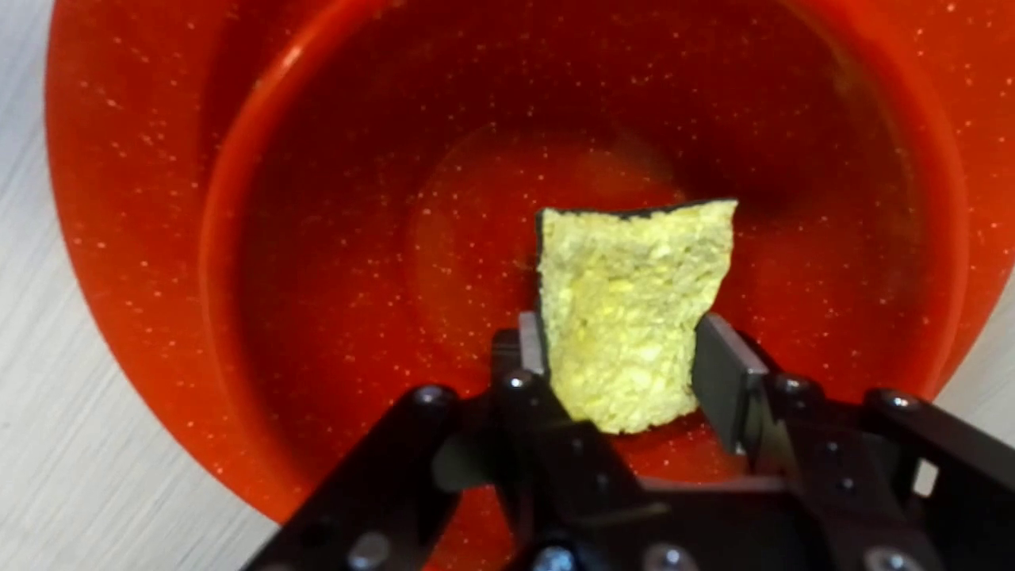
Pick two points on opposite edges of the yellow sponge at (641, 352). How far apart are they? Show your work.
True size ≈ 6.2 cm
Edge pixels: (636, 213), (645, 430)
Size in pixels = √((645 - 636)² + (430 - 213)²) = 217 px
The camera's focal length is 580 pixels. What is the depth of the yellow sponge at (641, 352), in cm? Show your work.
Distance = focal length × true size / size in pixels = 580 × 6.2 / 217 = 16.6 cm
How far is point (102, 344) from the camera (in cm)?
18.7
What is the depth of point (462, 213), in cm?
17.4
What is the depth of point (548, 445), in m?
0.099
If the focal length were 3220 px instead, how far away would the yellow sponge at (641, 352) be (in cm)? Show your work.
Distance = focal length × true size / size in pixels = 3220 × 6.2 / 217 = 92.0 cm
